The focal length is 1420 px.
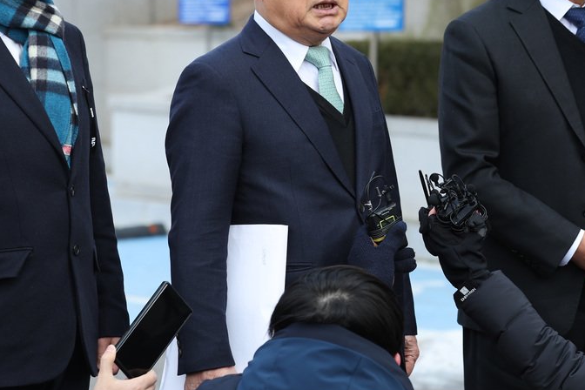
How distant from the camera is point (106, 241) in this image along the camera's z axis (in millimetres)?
4049

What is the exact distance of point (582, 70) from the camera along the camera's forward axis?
4284 millimetres

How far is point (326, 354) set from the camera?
2924 mm

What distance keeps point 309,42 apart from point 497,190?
717mm

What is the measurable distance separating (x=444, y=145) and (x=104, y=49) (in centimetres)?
1384

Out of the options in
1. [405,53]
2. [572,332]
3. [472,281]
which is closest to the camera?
[472,281]

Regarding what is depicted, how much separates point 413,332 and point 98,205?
970 mm

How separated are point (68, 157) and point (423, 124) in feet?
26.3

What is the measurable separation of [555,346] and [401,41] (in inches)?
411

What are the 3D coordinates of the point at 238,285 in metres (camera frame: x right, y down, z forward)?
(-0.14, 0.24, 3.77)

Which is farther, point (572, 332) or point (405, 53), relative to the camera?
point (405, 53)

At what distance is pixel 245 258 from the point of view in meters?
3.76

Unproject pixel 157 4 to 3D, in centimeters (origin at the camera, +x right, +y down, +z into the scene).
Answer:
(-176, -247, 1845)

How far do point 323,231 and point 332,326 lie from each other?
2.57 feet

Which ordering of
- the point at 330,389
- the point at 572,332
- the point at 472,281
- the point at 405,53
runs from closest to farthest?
the point at 330,389 → the point at 472,281 → the point at 572,332 → the point at 405,53

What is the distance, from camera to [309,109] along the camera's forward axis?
384cm

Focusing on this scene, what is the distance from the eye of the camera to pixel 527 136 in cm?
421

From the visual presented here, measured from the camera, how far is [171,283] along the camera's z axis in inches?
143

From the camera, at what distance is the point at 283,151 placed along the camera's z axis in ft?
12.4

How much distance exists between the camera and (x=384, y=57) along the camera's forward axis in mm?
13267

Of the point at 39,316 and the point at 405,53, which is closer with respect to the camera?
the point at 39,316

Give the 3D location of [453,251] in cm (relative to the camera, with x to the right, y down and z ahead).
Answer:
(40, 14, 351)

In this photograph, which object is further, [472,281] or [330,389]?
[472,281]
